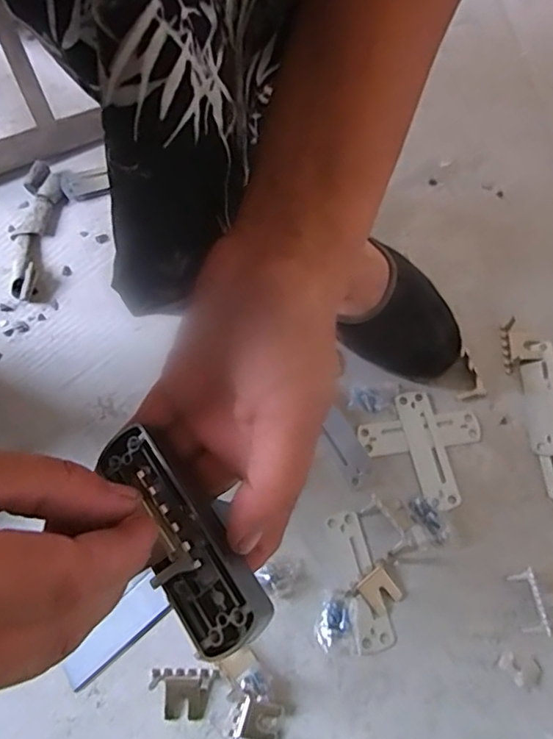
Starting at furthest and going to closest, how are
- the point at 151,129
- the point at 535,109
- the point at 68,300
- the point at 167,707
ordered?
1. the point at 535,109
2. the point at 68,300
3. the point at 167,707
4. the point at 151,129

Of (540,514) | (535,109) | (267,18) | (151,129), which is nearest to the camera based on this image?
(151,129)

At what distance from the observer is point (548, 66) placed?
636 mm

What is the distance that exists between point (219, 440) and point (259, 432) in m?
0.049

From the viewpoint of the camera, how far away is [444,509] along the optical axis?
44.8 cm

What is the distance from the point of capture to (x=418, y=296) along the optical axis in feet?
1.608

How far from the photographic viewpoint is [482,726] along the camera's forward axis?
39.1 cm

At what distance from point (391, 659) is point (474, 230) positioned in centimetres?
37.4

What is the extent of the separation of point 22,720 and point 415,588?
11.23 inches

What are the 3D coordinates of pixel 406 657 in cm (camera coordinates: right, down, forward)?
(8.9, 19.8, 40.8)

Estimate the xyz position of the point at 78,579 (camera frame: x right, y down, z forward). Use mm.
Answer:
(-58, 61, 171)

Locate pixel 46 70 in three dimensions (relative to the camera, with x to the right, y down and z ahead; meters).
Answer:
(-0.242, -0.314, 0.613)

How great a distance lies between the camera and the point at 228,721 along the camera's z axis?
389 mm

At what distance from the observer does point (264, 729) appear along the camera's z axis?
387 mm

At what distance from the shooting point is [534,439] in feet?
1.536

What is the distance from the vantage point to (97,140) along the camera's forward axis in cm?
59.0

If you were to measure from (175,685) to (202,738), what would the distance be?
0.037 metres

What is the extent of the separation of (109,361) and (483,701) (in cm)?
37.5

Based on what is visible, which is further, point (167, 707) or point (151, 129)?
point (167, 707)

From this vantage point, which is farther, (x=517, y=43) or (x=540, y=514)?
(x=517, y=43)

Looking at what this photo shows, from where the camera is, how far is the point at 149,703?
399mm

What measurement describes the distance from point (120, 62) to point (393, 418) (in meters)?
0.356

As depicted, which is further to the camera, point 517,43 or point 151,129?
point 517,43
